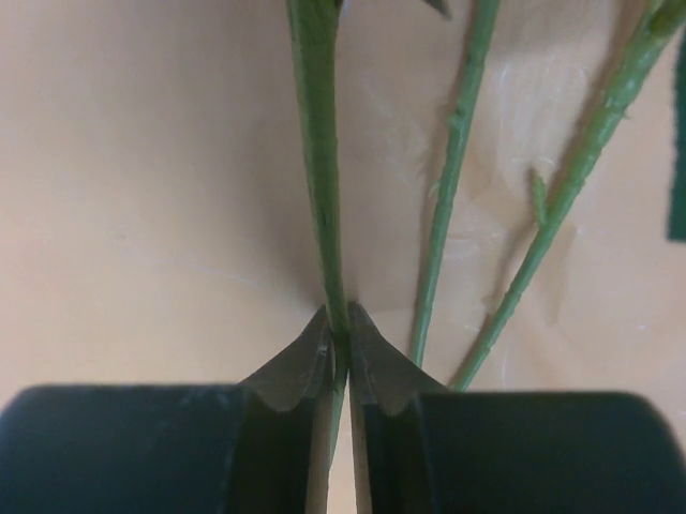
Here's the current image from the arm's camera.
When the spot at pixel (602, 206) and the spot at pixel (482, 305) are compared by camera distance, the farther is the spot at pixel (482, 305).
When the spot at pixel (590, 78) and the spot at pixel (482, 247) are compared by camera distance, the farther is the spot at pixel (482, 247).
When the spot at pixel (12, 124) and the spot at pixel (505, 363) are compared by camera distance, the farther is the spot at pixel (505, 363).
